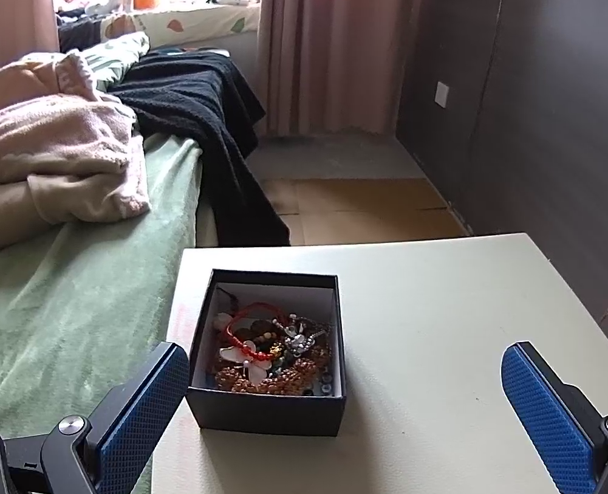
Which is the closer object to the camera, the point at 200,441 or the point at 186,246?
the point at 200,441

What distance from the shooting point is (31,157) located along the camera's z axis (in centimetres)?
39.5

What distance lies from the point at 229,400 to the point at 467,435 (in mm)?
177

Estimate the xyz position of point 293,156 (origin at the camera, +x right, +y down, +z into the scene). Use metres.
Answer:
(-0.048, -0.386, 1.570)

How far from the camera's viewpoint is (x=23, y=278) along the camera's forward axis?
341 millimetres

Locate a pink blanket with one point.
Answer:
[6, 154]

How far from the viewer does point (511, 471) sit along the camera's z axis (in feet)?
0.681

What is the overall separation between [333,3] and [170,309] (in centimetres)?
143.1

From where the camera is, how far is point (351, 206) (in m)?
1.285

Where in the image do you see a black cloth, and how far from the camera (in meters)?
(213, 117), 0.738 meters

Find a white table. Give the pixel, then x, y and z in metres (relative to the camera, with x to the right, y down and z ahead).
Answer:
(432, 330), at (0.116, 0.077, 0.324)

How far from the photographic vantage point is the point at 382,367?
0.292 m

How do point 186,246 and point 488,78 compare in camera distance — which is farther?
point 488,78

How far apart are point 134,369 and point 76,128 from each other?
1.200 feet

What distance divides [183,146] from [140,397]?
610mm

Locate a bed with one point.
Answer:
[6,330]

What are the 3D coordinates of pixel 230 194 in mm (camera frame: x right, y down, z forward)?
(-160, -111, 793)

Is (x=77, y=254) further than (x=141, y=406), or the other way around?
(x=77, y=254)

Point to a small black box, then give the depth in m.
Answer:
(268,412), 0.220 m

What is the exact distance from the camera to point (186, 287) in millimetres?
356

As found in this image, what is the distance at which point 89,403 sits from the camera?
0.248 meters

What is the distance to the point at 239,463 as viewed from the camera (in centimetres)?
22.3
